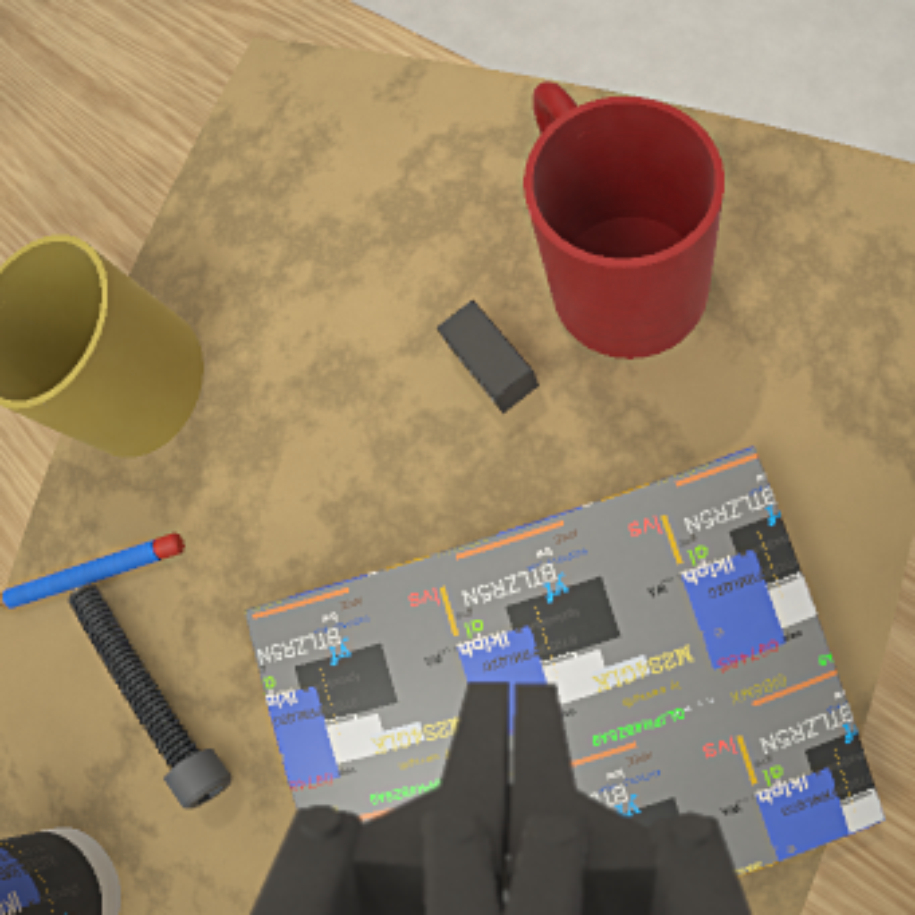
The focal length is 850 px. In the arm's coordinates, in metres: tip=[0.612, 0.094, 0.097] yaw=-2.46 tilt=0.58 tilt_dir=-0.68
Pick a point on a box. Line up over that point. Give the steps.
Box: pixel (631, 653)
Going straight down, the gripper lands at: (587, 688)
Error right in the image: about 0.016 m
Error up in the image: about 0.012 m
Image right, in the arm's axes = (cos(yaw), sin(yaw)) = (cos(-2.46), sin(-2.46)) = (-0.777, -0.630)
Image up, in the arm's axes = (-sin(yaw), cos(yaw)) = (0.630, -0.777)
Move = error right * image right + error up * image up = 0.016 * (-0.777, -0.630) + 0.012 * (0.630, -0.777) = (-0.005, -0.019) m
New position = tip + move = (0.612, 0.094) + (-0.005, -0.019) = (0.607, 0.075) m
Distance to move = sqrt((-0.005)^2 + (-0.019)^2) = 0.01965 m
Lined up already (within 0.02 m)? 0.01965 < 0.02, so yes
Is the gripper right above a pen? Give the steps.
Pen: pixel (92, 572)
Going straight down, the gripper lands at: (587, 688)
Error right in the image: about -0.215 m
Error up in the image: about 0.033 m
Image right, in the arm's axes = (cos(yaw), sin(yaw)) = (cos(-2.46), sin(-2.46)) = (-0.777, -0.630)
Image up, in the arm's axes = (-sin(yaw), cos(yaw)) = (0.630, -0.777)
Move = error right * image right + error up * image up = -0.215 * (-0.777, -0.630) + 0.033 * (0.630, -0.777) = (0.188, 0.110) m
New position = tip + move = (0.612, 0.094) + (0.188, 0.110) = (0.800, 0.204) m
Distance to move = sqrt(0.188^2 + 0.110^2) = 0.218 m
Lined up (within 0.02 m)? 0.218 >= 0.02, so no
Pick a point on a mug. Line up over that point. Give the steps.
Mug: pixel (623, 207)
Going straight down, the gripper lands at: (587, 688)
Error right in the image: about 0.015 m
Error up in the image: about 0.191 m
Image right, in the arm's axes = (cos(yaw), sin(yaw)) = (cos(-2.46), sin(-2.46)) = (-0.777, -0.630)
Image up, in the arm's axes = (-sin(yaw), cos(yaw)) = (0.630, -0.777)
Move = error right * image right + error up * image up = 0.015 * (-0.777, -0.630) + 0.191 * (0.630, -0.777) = (0.109, -0.158) m
New position = tip + move = (0.612, 0.094) + (0.109, -0.158) = (0.721, -0.064) m
Distance to move = sqrt(0.109^2 + (-0.158)^2) = 0.192 m
Lined up already (within 0.02 m)? 0.192 >= 0.02, so no
